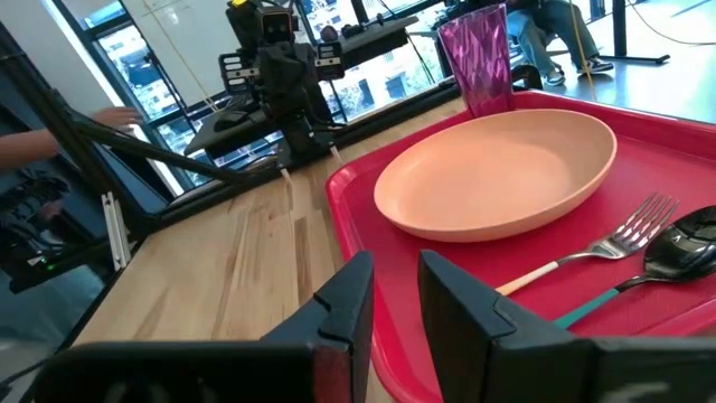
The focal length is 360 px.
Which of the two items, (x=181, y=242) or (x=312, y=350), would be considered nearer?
(x=312, y=350)

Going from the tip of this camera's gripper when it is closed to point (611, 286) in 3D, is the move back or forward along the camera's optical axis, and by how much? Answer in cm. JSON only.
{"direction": "forward", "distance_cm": 14.4}

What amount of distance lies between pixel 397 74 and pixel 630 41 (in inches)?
75.74

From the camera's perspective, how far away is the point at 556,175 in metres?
0.376

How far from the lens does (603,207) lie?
32.1cm

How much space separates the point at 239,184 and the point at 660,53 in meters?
3.170

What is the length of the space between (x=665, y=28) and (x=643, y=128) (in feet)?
11.856

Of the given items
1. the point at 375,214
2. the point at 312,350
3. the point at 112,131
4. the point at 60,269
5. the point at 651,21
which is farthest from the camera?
the point at 651,21

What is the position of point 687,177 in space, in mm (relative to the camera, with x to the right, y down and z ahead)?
(280, -22, 313)

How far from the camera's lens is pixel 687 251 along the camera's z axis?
234 mm

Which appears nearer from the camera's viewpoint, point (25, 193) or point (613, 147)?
point (613, 147)

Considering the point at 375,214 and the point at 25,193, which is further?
the point at 25,193

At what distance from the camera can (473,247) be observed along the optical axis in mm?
340

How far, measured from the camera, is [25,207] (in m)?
0.751

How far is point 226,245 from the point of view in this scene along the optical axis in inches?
21.75

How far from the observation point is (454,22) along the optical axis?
0.472 metres

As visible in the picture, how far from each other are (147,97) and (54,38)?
724 mm

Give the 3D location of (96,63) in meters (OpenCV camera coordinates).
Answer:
(-2.268, -1.176, 3.030)

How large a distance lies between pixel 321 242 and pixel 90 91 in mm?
3556

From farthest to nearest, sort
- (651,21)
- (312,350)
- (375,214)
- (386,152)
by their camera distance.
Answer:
(651,21), (386,152), (375,214), (312,350)

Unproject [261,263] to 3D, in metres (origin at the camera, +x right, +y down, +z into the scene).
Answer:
(-0.134, 0.079, 0.467)

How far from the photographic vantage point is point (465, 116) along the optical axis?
23.18 inches

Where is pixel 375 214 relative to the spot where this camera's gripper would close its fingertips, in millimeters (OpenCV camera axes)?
(2, -4, 352)

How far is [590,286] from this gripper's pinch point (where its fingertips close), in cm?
21.7

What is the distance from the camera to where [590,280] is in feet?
0.866

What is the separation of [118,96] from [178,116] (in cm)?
50.0

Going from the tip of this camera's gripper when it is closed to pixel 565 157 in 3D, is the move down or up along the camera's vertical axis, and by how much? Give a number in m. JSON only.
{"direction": "up", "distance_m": 0.067}
